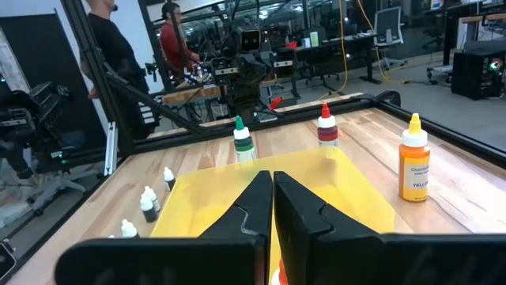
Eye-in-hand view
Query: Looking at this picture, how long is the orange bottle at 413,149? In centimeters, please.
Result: ~11.9 centimeters.
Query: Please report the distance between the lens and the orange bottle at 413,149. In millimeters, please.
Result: ~321 millimeters.
